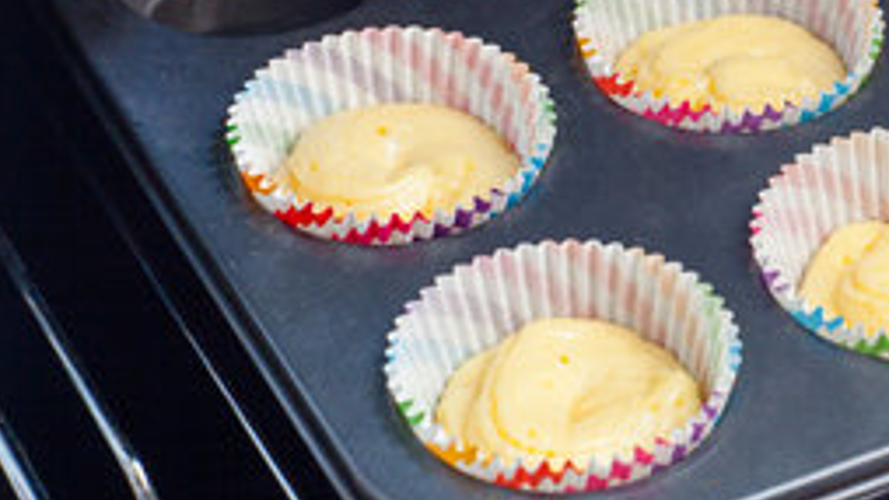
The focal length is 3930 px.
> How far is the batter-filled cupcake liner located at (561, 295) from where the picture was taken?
About 84.2 cm from the camera.
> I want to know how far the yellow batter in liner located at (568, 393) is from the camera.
I'd say 82.2 cm.
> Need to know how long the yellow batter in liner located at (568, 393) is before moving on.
I'd put the yellow batter in liner located at (568, 393) at 5.4 cm.
